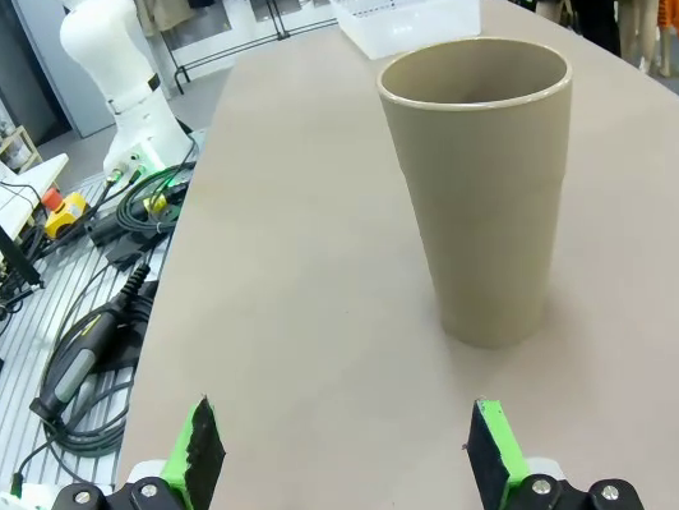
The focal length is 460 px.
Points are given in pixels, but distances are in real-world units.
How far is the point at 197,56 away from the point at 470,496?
13.693 ft

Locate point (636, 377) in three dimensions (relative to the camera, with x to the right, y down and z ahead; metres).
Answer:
(0.169, 0.068, 0.220)

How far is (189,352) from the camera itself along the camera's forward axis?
1.060 ft

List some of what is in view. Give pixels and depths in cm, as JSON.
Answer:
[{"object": "beige table", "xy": [301, 271], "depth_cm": 35.8}, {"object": "tan cup", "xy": [479, 194], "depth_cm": 18.4}]

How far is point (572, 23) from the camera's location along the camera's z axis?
1.79 m

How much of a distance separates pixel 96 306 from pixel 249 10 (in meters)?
3.56

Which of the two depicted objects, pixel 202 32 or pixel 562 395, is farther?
pixel 202 32

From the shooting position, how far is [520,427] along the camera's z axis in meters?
0.22

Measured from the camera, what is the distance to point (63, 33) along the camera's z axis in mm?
610

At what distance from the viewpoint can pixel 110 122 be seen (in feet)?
12.88

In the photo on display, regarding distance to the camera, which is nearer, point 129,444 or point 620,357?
point 620,357

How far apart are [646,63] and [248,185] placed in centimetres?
221.6

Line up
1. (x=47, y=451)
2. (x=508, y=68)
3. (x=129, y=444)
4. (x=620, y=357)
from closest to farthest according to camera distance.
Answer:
(x=508, y=68)
(x=620, y=357)
(x=129, y=444)
(x=47, y=451)

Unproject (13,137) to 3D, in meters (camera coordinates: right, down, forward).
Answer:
(-2.283, -0.849, 2.614)

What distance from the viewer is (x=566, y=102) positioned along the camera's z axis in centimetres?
16.3

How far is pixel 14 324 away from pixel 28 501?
0.40m

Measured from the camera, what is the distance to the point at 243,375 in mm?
297

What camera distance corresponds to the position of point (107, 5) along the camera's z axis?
2.178 ft
